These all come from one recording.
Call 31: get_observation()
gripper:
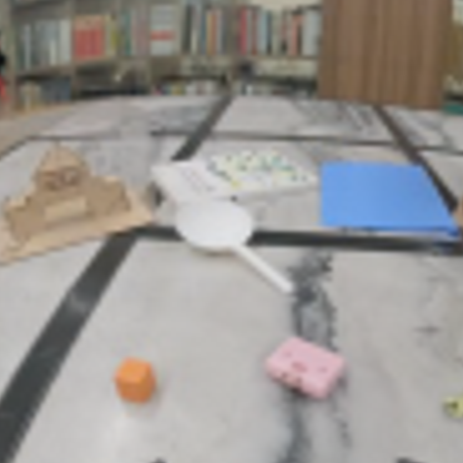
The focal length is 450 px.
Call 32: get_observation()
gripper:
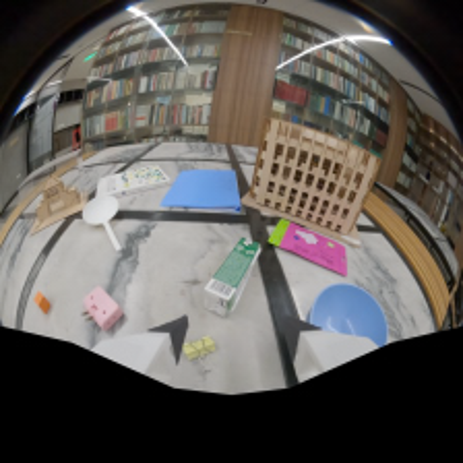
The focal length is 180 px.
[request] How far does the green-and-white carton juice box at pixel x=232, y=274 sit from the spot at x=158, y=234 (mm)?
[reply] 218
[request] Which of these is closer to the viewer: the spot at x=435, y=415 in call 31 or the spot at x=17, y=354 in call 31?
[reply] spot at x=435, y=415 in call 31
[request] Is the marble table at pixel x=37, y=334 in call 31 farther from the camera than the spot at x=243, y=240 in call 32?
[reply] yes
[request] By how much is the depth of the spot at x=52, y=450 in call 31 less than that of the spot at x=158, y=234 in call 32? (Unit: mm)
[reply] 55
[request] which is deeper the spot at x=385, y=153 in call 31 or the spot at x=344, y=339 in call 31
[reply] spot at x=385, y=153 in call 31
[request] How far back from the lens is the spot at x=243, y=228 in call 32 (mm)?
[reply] 440
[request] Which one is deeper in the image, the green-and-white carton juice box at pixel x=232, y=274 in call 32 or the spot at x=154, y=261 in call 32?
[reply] spot at x=154, y=261 in call 32
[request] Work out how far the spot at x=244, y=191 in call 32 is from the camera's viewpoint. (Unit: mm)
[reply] 618
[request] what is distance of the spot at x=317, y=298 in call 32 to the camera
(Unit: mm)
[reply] 210
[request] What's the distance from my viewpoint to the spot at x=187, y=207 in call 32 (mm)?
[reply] 484
